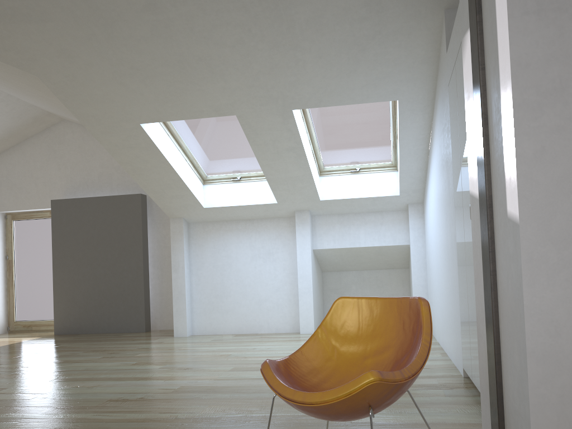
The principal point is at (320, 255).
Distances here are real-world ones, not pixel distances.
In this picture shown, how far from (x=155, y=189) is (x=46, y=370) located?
260 cm

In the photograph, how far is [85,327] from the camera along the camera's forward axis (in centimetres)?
811

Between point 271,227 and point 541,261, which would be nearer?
point 541,261

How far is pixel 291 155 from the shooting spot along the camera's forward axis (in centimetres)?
569

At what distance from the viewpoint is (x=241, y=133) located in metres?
5.97

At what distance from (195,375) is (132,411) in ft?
3.61

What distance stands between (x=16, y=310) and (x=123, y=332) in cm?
245

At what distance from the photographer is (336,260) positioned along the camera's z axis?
7.40 metres

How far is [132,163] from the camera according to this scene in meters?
5.90

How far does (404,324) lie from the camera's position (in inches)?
90.2

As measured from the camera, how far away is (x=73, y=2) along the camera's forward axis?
3849 mm

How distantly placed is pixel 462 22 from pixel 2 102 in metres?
7.75

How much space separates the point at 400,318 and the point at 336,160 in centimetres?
442

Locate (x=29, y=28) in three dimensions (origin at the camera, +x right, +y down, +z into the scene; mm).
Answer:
(-2395, -1871, 4088)

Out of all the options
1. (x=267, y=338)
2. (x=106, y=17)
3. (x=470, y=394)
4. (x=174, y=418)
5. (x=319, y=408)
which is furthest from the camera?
(x=267, y=338)

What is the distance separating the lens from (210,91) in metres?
4.74

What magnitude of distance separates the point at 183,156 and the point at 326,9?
307 centimetres

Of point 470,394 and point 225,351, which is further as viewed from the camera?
point 225,351

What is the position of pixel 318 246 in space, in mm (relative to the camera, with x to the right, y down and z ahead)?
(-23, -128, 7042)

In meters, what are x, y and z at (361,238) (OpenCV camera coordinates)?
(0.57, -0.24, 6.96)

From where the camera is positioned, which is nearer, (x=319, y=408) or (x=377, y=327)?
(x=319, y=408)

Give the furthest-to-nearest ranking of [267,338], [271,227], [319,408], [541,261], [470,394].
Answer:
[271,227] > [267,338] > [470,394] > [319,408] > [541,261]

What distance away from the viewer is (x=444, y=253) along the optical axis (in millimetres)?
4591
